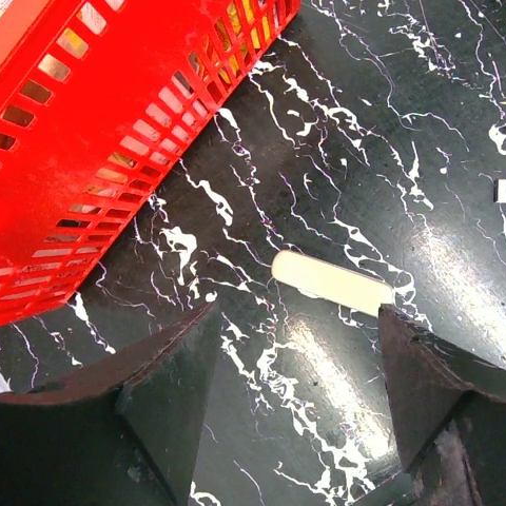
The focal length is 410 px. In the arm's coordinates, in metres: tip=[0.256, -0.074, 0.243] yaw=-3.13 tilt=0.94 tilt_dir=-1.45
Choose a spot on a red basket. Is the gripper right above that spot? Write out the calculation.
Red basket: pixel (88, 95)
Where the gripper would land: (329, 295)
Error right in the picture ~ -0.133 m
Error up in the picture ~ 0.117 m
Picture right, in the arm's axes = (cos(yaw), sin(yaw)) = (cos(-3.13), sin(-3.13)) = (-1.000, -0.012)
Picture up, in the arm's axes = (-sin(yaw), cos(yaw)) = (0.012, -1.000)
Move = error right * picture right + error up * picture up = -0.133 * (-1.000, -0.012) + 0.117 * (0.012, -1.000) = (0.134, -0.115) m
Goal = tip + move = (0.256, -0.074) + (0.134, -0.115) = (0.390, -0.189) m
Distance to move = sqrt(0.134**2 + (-0.115)**2) = 0.177 m
Lined up (within 0.02 m)? 0.177 >= 0.02, so no
